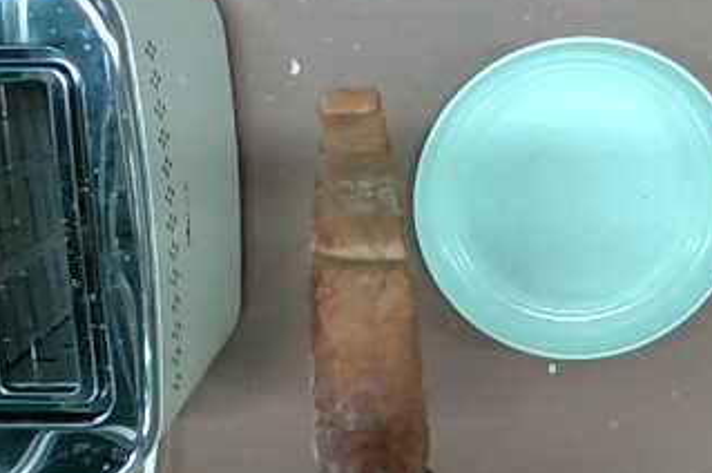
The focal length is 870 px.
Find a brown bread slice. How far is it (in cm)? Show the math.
Pixel: (369, 306)
Edges: (312, 309), (417, 302)
Size in the image = √((417 − 312)² + (309 − 302)²) = 105 px
Physical size ≈ 1.8 cm
Distance = focal length × physical size / size in the image = 870 × 1.8 / 105 = 14.9 cm
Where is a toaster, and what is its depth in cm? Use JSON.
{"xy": [164, 224], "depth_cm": 38.5}
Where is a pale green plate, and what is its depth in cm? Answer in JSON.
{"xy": [581, 199], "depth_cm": 53.3}
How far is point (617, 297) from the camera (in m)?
0.544
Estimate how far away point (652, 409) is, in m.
0.571
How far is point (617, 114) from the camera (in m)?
0.519
